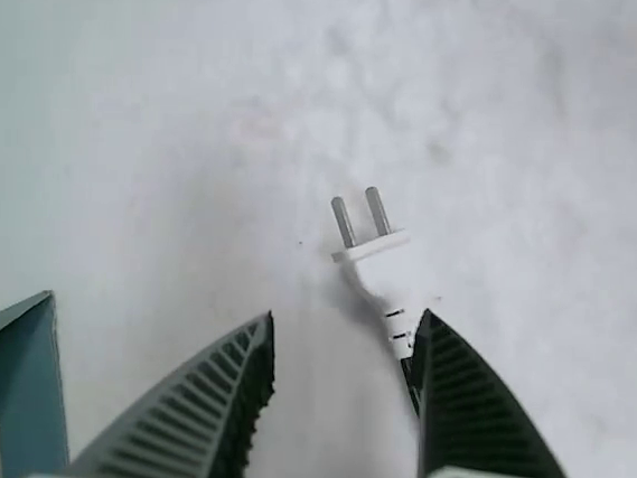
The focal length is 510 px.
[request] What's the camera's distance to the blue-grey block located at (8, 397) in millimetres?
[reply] approx. 194 mm
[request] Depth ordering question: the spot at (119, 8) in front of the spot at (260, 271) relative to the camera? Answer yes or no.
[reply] no
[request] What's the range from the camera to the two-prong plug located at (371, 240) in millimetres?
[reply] approx. 155 mm
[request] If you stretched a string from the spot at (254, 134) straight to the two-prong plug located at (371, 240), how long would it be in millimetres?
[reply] approx. 56 mm
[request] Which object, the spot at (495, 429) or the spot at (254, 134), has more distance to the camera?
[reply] the spot at (254, 134)
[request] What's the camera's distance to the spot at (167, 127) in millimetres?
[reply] approx. 188 mm
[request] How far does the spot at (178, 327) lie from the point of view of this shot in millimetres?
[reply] approx. 175 mm
